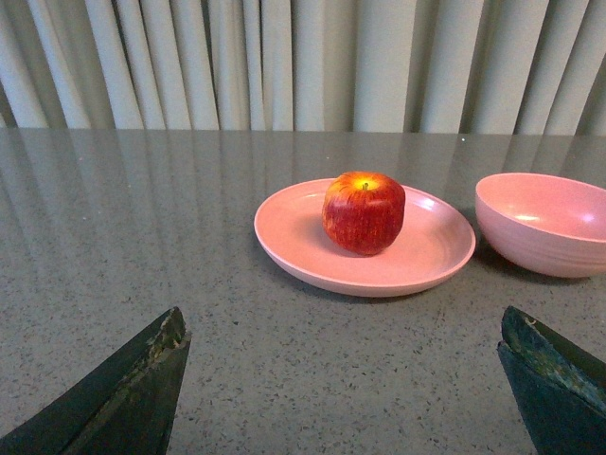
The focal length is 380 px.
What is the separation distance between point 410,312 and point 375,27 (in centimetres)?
53.3

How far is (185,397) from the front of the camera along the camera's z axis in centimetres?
21.3

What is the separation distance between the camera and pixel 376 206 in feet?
0.98

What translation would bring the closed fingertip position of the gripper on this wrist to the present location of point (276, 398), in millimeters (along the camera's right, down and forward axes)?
(-24, 72, 111)

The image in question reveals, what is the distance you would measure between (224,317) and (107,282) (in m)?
0.11

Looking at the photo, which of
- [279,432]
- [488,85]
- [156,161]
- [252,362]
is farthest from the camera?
[488,85]

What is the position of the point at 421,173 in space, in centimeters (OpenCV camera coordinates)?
(16.9, -8.4, 53.7)

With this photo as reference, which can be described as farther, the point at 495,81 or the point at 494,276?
the point at 495,81

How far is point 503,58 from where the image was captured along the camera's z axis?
64.7cm

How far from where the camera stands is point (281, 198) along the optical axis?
389 millimetres

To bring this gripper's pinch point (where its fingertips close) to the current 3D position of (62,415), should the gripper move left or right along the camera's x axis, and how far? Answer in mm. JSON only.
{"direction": "left", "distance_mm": 50}

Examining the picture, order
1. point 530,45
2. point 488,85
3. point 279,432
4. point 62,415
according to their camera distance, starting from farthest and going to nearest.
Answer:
point 488,85
point 530,45
point 279,432
point 62,415

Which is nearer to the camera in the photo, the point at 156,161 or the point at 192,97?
the point at 156,161

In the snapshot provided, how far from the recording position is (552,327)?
268 mm

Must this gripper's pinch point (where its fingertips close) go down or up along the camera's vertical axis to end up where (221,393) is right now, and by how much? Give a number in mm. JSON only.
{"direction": "down", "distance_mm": 71}

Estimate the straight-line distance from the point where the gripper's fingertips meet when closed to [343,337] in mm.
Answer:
162

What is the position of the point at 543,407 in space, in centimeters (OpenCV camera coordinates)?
(5.3, 3.8, 8.2)

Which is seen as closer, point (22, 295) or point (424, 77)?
point (22, 295)

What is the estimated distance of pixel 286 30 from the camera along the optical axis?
2.059 ft

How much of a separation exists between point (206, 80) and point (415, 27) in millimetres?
373

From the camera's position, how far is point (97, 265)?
32.4 cm

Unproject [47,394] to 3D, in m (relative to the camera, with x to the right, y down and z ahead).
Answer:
(-0.145, 0.092, 0.213)

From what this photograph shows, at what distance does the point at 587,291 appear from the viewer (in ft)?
1.00

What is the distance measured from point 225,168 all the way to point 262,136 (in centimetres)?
16.7

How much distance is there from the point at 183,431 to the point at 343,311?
0.13 meters

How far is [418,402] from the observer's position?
21.2cm

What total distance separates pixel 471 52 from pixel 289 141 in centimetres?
34.7
